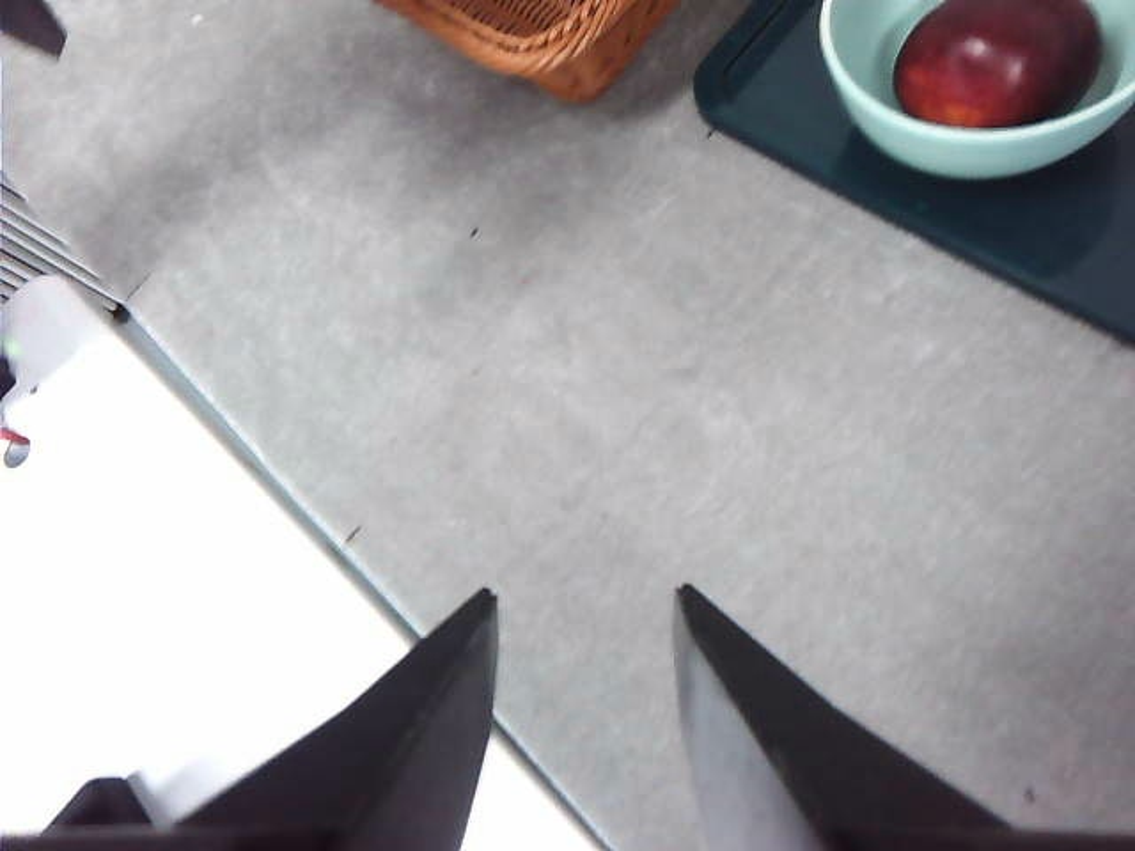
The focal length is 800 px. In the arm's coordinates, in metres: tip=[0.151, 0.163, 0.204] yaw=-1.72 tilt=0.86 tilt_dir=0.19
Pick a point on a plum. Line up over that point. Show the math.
Plum: pixel (997, 57)
Where the gripper would land: (766, 714)
Offset right in the picture ≈ 0.106 m
Offset up in the picture ≈ 0.207 m
Picture right, in the arm's axes = (cos(yaw), sin(yaw)) = (cos(-1.72), sin(-1.72)) = (-0.149, -0.989)
Picture up, in the arm's axes = (-sin(yaw), cos(yaw)) = (0.989, -0.149)
Move = offset right × picture right + offset up × picture up = 0.106 × (-0.149, -0.989) + 0.207 × (0.989, -0.149) = (0.189, -0.136) m
Target = tip + move = (0.151, 0.163) + (0.189, -0.136) = (0.340, 0.027) m
Length of the move = √(0.189² + (-0.136)²) = 0.233 m
Lined up before moving (within 0.02 m)? 0.233 ≥ 0.02, so no
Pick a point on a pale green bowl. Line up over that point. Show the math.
Pale green bowl: pixel (887, 126)
Where the gripper would land: (766, 714)
Offset right in the picture ≈ 0.068 m
Offset up in the picture ≈ 0.189 m
Picture right, in the arm's axes = (cos(yaw), sin(yaw)) = (cos(-1.72), sin(-1.72)) = (-0.149, -0.989)
Picture up, in the arm's axes = (-sin(yaw), cos(yaw)) = (0.989, -0.149)
Move = offset right × picture right + offset up × picture up = 0.068 × (-0.149, -0.989) + 0.189 × (0.989, -0.149) = (0.177, -0.095) m
Target = tip + move = (0.151, 0.163) + (0.177, -0.095) = (0.328, 0.068) m
Length of the move = √(0.177² + (-0.095)²) = 0.201 m
Lined up before moving (within 0.02 m)? 0.201 ≥ 0.02, so no
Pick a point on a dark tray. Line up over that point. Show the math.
Dark tray: pixel (1047, 224)
Where the gripper would land: (766, 714)
Offset right in the picture ≈ 0.122 m
Offset up in the picture ≈ 0.173 m
Picture right, in the arm's axes = (cos(yaw), sin(yaw)) = (cos(-1.72), sin(-1.72)) = (-0.149, -0.989)
Picture up, in the arm's axes = (-sin(yaw), cos(yaw)) = (0.989, -0.149)
Move = offset right × picture right + offset up × picture up = 0.122 × (-0.149, -0.989) + 0.173 × (0.989, -0.149) = (0.153, -0.146) m
Target = tip + move = (0.151, 0.163) + (0.153, -0.146) = (0.304, 0.017) m
Length of the move = √(0.153² + (-0.146)²) = 0.211 m
Lined up before moving (within 0.02 m)? 0.211 ≥ 0.02, so no
